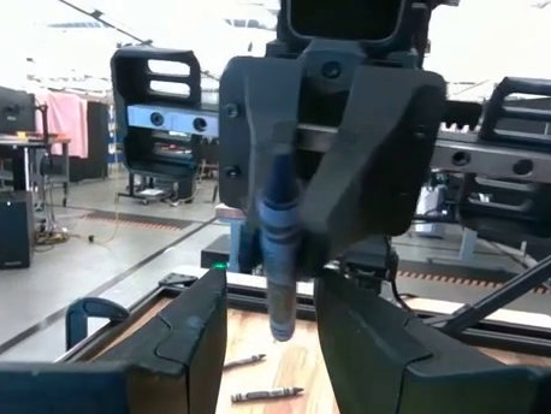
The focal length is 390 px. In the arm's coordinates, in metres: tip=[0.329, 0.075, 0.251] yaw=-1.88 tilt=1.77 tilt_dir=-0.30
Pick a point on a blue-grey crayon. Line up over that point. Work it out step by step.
Blue-grey crayon: at (277, 258)
Spot straight below the gripper: (274, 318)
Error right in the picture ≈ -0.002 m
Error up in the picture ≈ -0.020 m (as if seen from straight overhead; perspective puts the point's pixel above the landing spot)
Picture right, in the arm's axes = (cos(yaw), sin(yaw)) = (cos(-1.88), sin(-1.88)) = (-0.304, -0.953)
Picture up, in the arm's axes = (-sin(yaw), cos(yaw)) = (0.953, -0.304)
Move = error right · picture right + error up · picture up = -0.002 · (-0.304, -0.953) + (-0.020) · (0.953, -0.304) = (-0.018, 0.008) m
Target = tip + move = (0.329, 0.075) + (-0.018, 0.008) = (0.311, 0.083) m
Length of the move = √((-0.018)² + 0.008²) = 0.01970 m
Lined up already (within 0.02 m)? 0.01970 < 0.02, so yes
